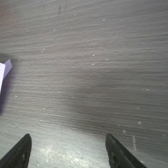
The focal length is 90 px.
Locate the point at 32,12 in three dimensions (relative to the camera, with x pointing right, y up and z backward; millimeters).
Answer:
(-111, 147, -191)

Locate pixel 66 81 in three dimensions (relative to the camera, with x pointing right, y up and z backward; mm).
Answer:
(-31, 4, -156)

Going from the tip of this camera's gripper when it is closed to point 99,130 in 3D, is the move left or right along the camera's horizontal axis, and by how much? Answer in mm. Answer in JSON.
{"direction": "right", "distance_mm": 37}

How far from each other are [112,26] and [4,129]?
260 mm

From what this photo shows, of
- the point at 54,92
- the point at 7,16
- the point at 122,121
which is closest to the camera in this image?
the point at 122,121

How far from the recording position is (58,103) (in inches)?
6.02

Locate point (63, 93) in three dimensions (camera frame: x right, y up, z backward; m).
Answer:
(-0.035, -0.015, -0.154)

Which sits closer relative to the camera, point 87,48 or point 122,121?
point 122,121

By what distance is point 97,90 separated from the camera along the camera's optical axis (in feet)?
0.48

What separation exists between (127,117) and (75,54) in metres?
0.12

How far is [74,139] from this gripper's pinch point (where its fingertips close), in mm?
56

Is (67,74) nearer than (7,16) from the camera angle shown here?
Yes

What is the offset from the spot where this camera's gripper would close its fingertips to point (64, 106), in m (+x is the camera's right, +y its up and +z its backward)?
(-0.015, 0.017, -0.058)

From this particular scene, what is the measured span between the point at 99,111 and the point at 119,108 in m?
0.03

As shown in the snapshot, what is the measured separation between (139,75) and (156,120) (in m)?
0.06

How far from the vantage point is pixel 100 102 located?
14.4 cm

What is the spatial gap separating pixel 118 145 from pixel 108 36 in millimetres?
140

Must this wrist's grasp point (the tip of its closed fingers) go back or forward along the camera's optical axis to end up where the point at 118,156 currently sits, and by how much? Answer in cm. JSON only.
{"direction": "back", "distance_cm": 1.8}

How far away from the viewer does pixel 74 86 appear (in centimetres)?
15.3

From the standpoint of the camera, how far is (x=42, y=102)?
0.16 metres

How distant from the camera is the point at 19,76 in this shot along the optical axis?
0.567ft

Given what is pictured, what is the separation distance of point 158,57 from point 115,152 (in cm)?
12.7

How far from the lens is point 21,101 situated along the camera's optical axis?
16.4 cm

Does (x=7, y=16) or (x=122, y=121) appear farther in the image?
(x=7, y=16)

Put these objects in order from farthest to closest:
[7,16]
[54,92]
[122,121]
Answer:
[7,16], [54,92], [122,121]

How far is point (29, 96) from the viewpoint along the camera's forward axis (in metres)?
0.16

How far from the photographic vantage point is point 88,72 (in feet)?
0.50
